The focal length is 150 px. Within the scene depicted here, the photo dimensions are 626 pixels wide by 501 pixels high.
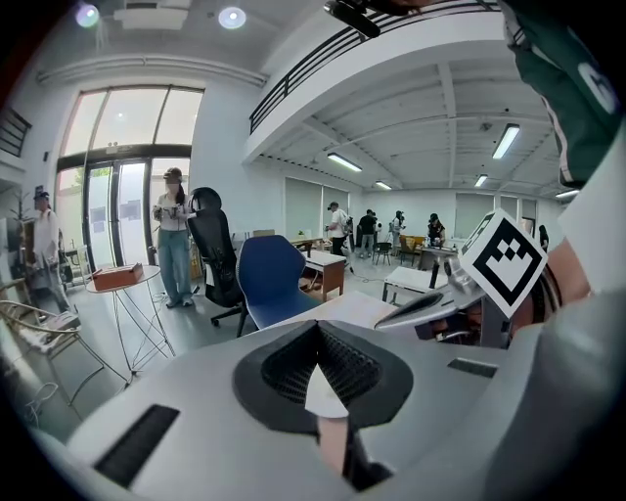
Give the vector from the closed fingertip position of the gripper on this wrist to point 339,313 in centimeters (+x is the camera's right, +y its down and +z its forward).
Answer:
(6.1, 12.3, 27.3)

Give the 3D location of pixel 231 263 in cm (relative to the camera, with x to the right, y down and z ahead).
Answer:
(-55.4, 9.5, 90.3)

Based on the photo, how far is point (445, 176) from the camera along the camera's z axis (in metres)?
3.429

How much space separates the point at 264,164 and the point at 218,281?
11.207 feet

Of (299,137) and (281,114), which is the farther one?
(299,137)

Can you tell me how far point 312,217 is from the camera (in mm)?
4681

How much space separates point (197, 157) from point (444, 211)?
7.114m

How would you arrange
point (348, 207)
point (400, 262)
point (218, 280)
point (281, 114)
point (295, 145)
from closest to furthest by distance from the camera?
1. point (218, 280)
2. point (281, 114)
3. point (295, 145)
4. point (400, 262)
5. point (348, 207)

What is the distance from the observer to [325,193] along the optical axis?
16.066 ft

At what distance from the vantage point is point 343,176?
480.0 cm

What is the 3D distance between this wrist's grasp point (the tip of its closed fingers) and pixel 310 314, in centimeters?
29.4

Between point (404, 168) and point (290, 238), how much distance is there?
3914 millimetres

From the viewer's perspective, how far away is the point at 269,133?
194.4 cm

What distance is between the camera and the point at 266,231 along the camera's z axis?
3.588m

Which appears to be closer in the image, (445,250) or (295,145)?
(445,250)

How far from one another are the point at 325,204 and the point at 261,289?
456.7 centimetres

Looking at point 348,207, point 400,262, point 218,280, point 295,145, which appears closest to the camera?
point 218,280

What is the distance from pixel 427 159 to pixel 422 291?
143.86 inches

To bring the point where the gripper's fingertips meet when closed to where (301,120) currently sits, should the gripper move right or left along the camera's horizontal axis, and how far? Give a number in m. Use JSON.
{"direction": "left", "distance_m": 0.186}

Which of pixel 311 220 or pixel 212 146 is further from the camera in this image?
pixel 311 220

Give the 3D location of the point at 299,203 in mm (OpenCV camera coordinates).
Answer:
(-445, -1380, 4260)

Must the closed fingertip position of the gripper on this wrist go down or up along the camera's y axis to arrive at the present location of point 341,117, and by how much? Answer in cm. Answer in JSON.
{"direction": "up", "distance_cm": 209.6}

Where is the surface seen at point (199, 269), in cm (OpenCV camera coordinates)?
(-196.4, 34.3, 212.5)

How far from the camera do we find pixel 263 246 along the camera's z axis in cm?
87.2

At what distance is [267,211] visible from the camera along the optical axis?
11.793ft

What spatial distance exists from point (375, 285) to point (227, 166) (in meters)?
3.963

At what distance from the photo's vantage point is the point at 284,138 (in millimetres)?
2474
